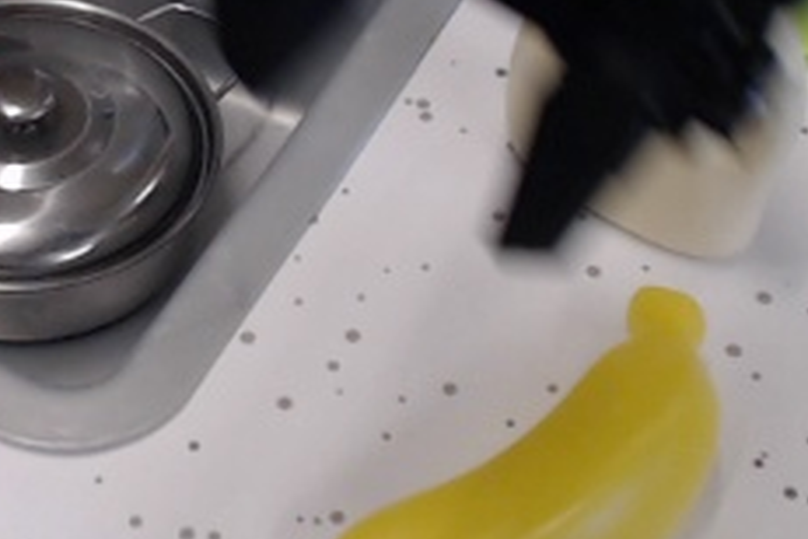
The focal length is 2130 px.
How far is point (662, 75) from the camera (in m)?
0.299
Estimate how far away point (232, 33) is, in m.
0.346
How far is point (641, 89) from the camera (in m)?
0.294
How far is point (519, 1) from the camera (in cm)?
31.2
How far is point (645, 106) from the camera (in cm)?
30.0
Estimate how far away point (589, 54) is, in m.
0.295
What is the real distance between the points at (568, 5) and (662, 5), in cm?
1.6
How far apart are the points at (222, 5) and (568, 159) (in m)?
0.064
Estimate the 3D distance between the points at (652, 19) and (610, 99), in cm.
1.3
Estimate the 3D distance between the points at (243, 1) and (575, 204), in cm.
6.2
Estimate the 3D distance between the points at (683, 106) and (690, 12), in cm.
1.6
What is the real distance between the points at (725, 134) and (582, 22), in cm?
2.6
